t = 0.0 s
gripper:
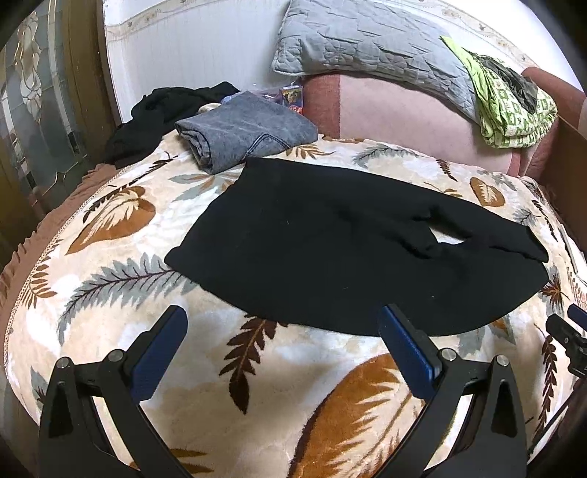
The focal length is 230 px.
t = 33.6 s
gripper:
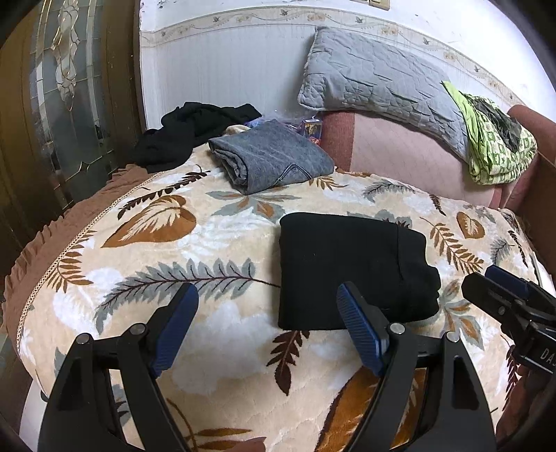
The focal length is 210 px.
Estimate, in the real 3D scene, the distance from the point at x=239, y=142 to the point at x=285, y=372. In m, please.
0.484 m
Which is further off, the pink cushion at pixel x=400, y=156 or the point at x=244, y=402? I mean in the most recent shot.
The pink cushion at pixel x=400, y=156
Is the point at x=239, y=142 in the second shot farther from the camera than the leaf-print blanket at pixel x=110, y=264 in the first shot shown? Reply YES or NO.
YES
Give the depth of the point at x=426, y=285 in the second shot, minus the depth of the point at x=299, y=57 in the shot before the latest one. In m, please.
-0.231 m
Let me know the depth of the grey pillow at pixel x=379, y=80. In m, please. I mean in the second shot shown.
0.440 m
